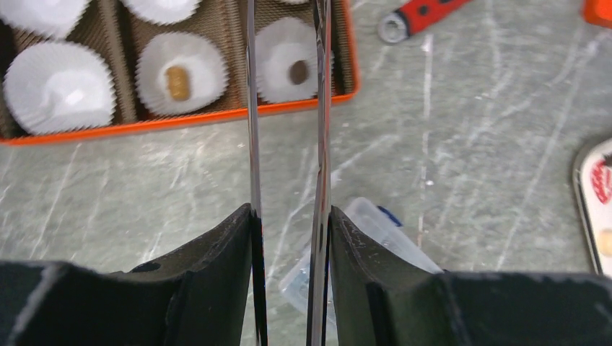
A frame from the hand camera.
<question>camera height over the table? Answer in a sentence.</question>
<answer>The lens's height over the table is 0.347m.</answer>
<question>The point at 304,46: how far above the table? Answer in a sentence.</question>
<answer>The point at 304,46 is 0.017m above the table.</answer>
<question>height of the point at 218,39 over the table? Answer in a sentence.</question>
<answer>Measured up from the table, the point at 218,39 is at 0.023m.</answer>
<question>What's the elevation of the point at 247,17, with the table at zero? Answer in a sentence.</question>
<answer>Relative to the table, the height of the point at 247,17 is 0.034m.</answer>
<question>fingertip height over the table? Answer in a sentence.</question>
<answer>The tool tip's height over the table is 0.201m.</answer>
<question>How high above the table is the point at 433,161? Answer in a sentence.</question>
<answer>The point at 433,161 is 0.000m above the table.</answer>
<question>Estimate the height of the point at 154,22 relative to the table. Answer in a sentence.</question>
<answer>Relative to the table, the height of the point at 154,22 is 0.024m.</answer>
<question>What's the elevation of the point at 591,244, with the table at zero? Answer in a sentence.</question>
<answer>Measured up from the table, the point at 591,244 is at 0.016m.</answer>
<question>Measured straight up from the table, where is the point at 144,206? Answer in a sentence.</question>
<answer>Relative to the table, the height of the point at 144,206 is 0.000m.</answer>
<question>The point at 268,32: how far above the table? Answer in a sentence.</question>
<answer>Relative to the table, the height of the point at 268,32 is 0.030m.</answer>
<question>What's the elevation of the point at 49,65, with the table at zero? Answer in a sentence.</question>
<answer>Relative to the table, the height of the point at 49,65 is 0.016m.</answer>
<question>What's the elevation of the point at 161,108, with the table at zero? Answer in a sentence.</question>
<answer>Relative to the table, the height of the point at 161,108 is 0.020m.</answer>
